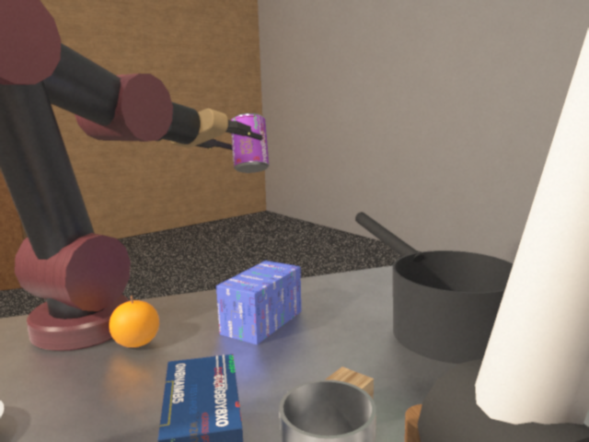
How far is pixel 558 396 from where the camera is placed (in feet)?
0.89

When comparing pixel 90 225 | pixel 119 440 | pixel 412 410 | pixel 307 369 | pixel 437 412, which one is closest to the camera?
pixel 437 412

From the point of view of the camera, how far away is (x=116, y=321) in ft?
2.10

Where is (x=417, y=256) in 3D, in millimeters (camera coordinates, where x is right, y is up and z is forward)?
(184, -53, 727)

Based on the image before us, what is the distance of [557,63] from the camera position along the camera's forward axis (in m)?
2.36

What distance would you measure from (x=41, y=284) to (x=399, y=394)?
19.19 inches

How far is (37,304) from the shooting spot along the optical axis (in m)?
2.52

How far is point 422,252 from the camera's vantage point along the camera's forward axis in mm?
732

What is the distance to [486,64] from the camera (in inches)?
103.97

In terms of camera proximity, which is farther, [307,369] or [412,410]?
[307,369]

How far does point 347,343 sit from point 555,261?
0.42m

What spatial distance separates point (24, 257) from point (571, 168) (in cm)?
67.1

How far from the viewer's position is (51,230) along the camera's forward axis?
635 millimetres

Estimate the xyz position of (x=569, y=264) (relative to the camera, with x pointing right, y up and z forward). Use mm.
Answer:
(150, -24, 266)

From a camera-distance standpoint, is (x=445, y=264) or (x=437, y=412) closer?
(x=437, y=412)

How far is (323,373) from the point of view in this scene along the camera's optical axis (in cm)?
58.9

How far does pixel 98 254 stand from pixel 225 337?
20.8 cm

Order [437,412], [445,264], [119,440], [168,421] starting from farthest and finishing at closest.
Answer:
[445,264], [119,440], [168,421], [437,412]

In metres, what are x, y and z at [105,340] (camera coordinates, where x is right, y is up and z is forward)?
(-0.264, -0.166, 0.678)

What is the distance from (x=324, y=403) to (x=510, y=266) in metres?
0.39

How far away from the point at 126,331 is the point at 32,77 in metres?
0.33

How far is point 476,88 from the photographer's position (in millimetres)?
2710
